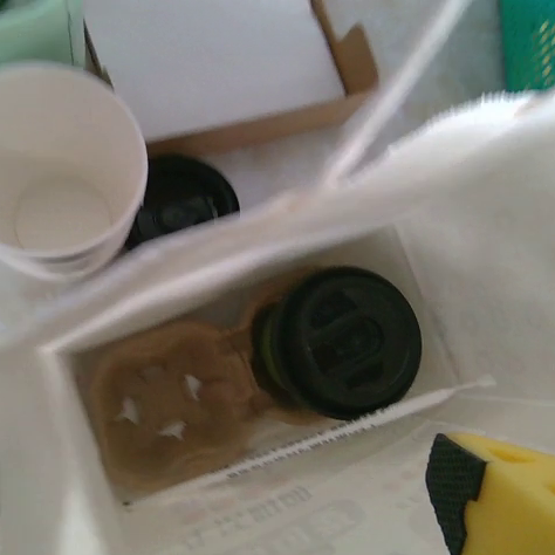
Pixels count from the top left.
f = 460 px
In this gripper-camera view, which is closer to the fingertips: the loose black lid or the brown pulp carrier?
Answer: The brown pulp carrier.
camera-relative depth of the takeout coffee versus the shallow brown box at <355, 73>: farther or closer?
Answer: Closer.
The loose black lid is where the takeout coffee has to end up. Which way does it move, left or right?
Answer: Left.
